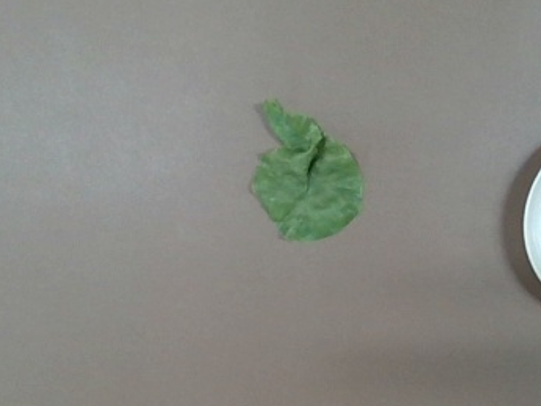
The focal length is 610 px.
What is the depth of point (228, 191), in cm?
62.4
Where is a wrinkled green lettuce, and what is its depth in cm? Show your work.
Pixel: (309, 180)
Endpoints: (300, 240), (317, 123)
Size in the image = √((317 - 300)² + (240 - 123)²) = 118 px
Physical size ≈ 11.8 cm
Depth = focal length × physical size / size in the image = 610 × 11.8 / 118 = 61.0 cm
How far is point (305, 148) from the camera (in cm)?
60.8
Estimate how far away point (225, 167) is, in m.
0.62
